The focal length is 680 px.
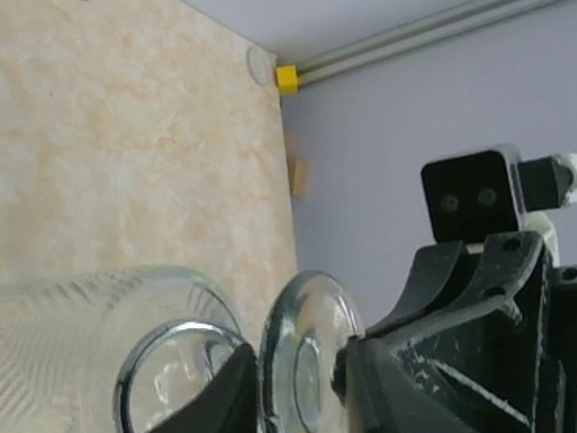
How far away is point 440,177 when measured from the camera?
30.9cm

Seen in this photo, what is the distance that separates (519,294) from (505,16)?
26.01 inches

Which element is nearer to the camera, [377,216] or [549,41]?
[549,41]

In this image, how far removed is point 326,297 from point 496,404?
84mm

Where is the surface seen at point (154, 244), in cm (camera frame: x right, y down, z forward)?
(-12.9, 2.8, 65.6)

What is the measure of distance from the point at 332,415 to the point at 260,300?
62.2cm

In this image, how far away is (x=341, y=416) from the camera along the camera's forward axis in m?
0.17

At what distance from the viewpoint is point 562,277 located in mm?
264

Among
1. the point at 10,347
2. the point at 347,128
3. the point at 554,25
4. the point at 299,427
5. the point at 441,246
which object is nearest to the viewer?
the point at 299,427

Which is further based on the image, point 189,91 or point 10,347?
point 189,91

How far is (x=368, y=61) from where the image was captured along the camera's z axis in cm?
91.7

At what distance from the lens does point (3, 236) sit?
0.52m

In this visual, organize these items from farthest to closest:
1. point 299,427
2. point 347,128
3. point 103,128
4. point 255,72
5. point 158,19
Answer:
1. point 347,128
2. point 255,72
3. point 158,19
4. point 103,128
5. point 299,427

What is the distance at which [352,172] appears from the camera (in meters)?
0.93

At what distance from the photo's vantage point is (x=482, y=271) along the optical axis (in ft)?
0.83

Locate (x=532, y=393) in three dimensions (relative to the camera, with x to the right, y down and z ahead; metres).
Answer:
(0.084, 0.061, 0.226)

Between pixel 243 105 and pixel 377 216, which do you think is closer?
pixel 243 105

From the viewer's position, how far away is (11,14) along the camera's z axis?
0.57 m

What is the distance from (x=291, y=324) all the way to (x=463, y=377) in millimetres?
80

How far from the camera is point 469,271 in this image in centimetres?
26.9

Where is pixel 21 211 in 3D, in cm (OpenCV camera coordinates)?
(-20.9, -0.3, 53.5)

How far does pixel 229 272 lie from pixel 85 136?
223mm
